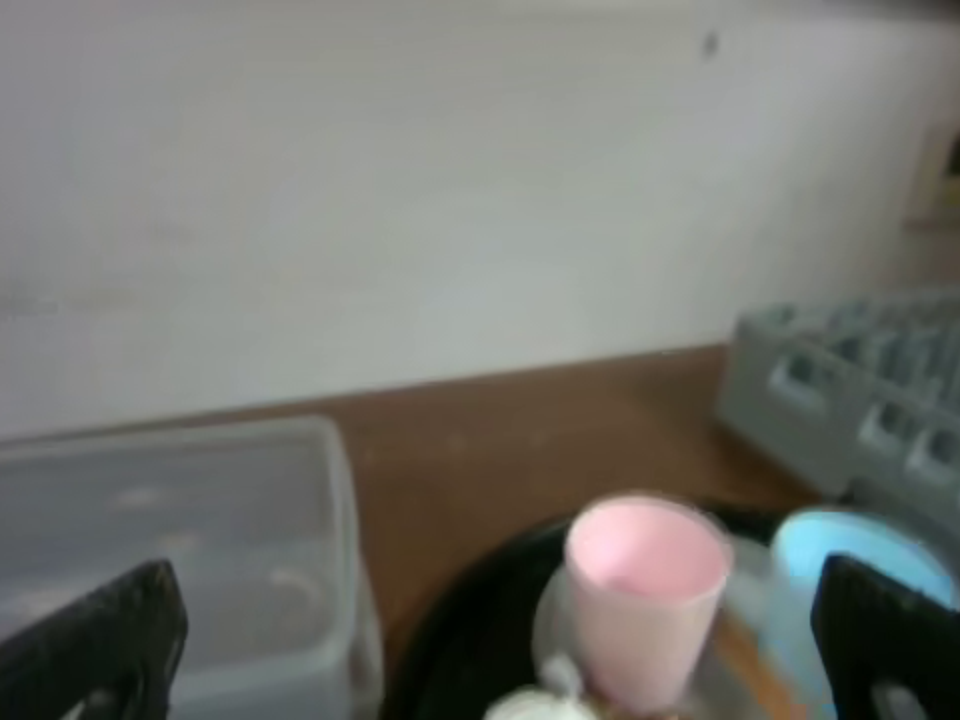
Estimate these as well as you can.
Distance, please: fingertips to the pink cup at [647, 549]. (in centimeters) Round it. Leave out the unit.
27
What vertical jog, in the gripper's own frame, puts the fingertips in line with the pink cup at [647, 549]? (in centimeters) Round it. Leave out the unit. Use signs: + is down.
17
